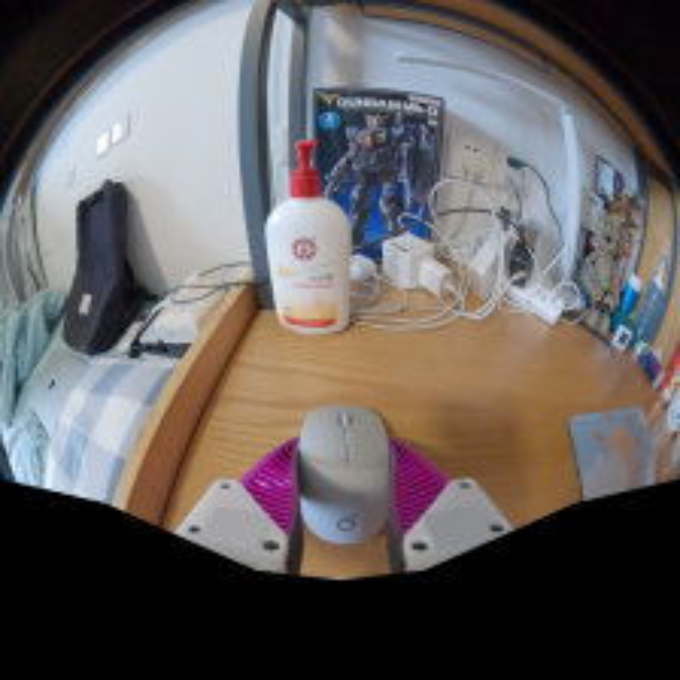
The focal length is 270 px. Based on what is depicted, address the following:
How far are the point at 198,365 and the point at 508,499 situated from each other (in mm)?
300

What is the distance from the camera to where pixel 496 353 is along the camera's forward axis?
281 mm

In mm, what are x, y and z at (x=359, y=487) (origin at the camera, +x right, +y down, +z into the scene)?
(10, 77, 123)

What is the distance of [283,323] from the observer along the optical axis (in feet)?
0.985

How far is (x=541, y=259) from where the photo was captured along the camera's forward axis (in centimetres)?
43.3

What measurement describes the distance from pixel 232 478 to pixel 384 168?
1.368 feet

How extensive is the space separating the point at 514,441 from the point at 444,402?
83mm

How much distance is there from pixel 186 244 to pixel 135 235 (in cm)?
19.3

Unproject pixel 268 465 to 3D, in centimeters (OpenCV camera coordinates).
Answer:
(-3.5, 6.1, 11.5)

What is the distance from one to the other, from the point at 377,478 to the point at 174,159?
0.664 meters

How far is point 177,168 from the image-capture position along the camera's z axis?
40.6 centimetres

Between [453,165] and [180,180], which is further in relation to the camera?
[180,180]

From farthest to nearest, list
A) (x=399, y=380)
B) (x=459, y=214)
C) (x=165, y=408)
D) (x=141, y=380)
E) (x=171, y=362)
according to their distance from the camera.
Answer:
(x=459, y=214)
(x=171, y=362)
(x=141, y=380)
(x=399, y=380)
(x=165, y=408)

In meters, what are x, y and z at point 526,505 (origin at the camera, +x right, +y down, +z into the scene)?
(0.156, 0.140, 0.143)

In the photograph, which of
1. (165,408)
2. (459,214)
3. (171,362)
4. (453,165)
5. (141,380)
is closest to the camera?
(165,408)

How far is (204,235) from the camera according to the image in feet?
1.714

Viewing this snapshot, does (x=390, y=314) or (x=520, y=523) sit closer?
(x=520, y=523)

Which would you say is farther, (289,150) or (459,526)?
(289,150)

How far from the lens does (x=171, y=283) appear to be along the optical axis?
0.615m

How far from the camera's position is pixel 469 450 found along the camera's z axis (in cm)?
19.4

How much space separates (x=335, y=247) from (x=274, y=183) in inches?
11.54

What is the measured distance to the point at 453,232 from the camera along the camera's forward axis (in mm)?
443

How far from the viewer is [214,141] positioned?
14.66 inches
